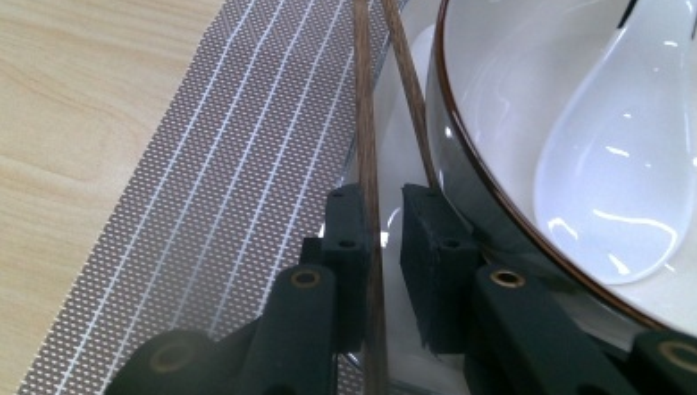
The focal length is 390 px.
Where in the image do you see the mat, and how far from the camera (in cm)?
[193, 227], 13.8 cm

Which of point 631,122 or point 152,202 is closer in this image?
point 631,122

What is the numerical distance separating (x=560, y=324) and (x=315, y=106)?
11.9 centimetres

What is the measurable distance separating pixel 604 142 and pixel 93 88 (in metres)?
0.187

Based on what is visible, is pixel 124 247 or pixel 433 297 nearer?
pixel 433 297

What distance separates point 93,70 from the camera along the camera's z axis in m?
0.162

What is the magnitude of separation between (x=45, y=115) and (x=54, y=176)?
0.029 metres

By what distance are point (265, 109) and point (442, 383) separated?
0.114 m

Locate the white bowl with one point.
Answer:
(542,86)

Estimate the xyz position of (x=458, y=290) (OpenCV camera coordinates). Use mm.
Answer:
(21, 18, 74)

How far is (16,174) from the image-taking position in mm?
146

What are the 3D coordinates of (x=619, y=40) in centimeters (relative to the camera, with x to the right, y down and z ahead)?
(7.3, -4.3, 10.4)

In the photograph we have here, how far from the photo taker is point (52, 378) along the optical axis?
0.400ft

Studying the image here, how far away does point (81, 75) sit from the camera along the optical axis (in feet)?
0.529

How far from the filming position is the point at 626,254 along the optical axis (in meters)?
0.111

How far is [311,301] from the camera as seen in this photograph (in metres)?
0.064

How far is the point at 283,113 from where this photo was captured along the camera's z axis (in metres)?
0.153

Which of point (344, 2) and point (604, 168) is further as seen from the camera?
point (344, 2)

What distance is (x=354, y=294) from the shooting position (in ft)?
0.248
